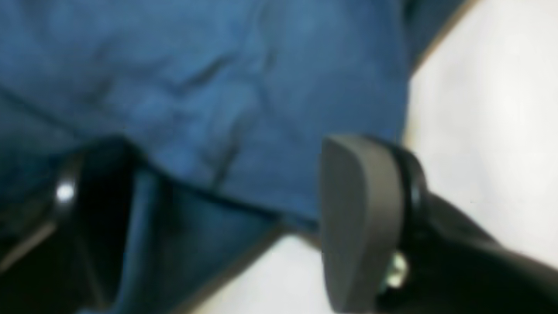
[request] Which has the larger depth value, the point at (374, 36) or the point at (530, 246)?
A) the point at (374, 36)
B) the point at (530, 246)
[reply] B) the point at (530, 246)
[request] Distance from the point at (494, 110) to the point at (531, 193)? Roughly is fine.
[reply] 4 centimetres
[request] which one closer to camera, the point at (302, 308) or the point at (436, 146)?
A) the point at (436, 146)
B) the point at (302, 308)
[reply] B) the point at (302, 308)
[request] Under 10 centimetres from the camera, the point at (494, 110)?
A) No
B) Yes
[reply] A) No
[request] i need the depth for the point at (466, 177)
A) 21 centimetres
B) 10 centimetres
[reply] A) 21 centimetres
